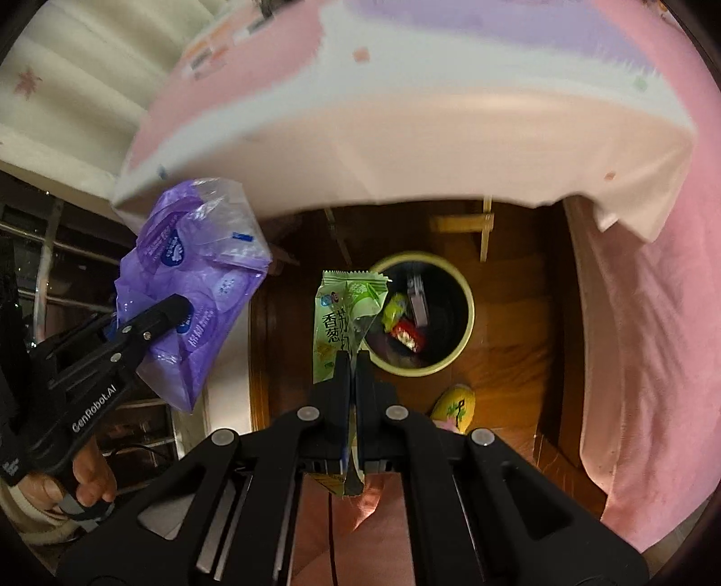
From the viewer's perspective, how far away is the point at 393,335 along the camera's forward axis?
0.69m

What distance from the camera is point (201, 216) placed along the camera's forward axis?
0.475 ft

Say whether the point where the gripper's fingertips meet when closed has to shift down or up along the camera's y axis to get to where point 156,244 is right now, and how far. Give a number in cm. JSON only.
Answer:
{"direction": "up", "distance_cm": 6.1}

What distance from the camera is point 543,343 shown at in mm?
593

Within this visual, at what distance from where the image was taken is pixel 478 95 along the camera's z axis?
122 mm

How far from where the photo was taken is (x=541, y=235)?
63.0cm

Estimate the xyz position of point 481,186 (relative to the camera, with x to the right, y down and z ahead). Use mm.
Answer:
(110, -83, 209)

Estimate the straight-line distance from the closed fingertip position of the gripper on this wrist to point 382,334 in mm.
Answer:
557

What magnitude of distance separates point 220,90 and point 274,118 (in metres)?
0.12

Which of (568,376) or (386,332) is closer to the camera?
(568,376)

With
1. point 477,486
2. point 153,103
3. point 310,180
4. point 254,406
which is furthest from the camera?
point 254,406

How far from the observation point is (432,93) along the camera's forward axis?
0.13 metres

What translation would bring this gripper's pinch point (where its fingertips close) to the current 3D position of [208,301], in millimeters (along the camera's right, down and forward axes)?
(-94, -25, 31)

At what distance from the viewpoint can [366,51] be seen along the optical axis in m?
0.15

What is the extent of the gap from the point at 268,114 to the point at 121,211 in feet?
0.85

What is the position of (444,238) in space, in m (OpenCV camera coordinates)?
(0.248, -0.124, 0.725)

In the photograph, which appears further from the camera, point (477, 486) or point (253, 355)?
point (253, 355)

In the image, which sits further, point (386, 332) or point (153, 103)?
point (386, 332)

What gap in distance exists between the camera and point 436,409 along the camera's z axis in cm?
63.0

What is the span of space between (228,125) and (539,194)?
0.28 meters

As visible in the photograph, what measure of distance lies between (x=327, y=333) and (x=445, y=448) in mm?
87

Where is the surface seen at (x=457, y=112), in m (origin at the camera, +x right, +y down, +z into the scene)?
(0.062, -0.102, 0.134)

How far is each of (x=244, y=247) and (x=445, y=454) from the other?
0.15m

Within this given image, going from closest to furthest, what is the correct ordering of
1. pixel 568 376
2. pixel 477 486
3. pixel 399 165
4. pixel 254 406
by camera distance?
pixel 477 486 → pixel 399 165 → pixel 568 376 → pixel 254 406

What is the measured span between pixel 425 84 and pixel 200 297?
191mm

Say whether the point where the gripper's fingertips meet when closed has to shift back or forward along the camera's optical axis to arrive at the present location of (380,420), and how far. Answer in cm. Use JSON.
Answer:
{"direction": "back", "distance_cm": 5.2}

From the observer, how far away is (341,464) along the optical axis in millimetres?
66
